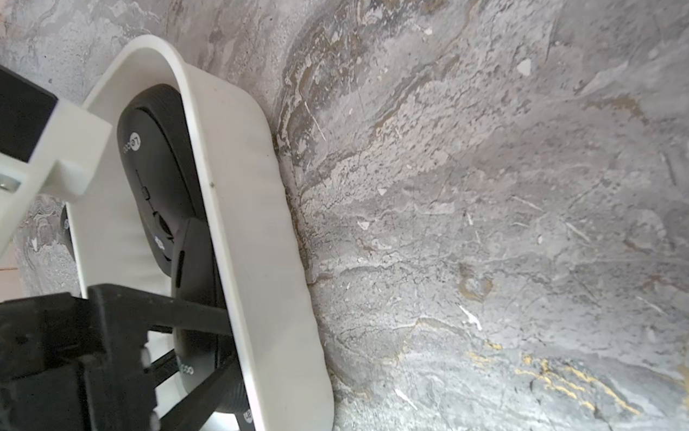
**Question:** Can you tell how much farther the camera is from the spot at <497, 87> than from the spot at <665, 18>? Report lengths in centimeters. Answer in JSON.
**Answer:** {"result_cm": 3.0}

**Question:** How far back from the lens is the spot at <311, 189>? Report lengths in centimeters. Answer in JSON.
**Answer:** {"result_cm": 21.6}

**Question:** how far away is the spot at <372, 170> from the camera in this shot
Report lengths in centimeters. Answer in JSON.
**Answer:** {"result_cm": 19.2}

**Question:** Out of the spot at <422, 308> and the spot at <310, 237>, which one is the farther away? Answer in JSON.
**Answer:** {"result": "spot at <310, 237>"}

**Question:** What distance separates the spot at <633, 316> from the camera? Report lengths in centimeters. Answer in JSON.
**Answer:** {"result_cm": 12.9}

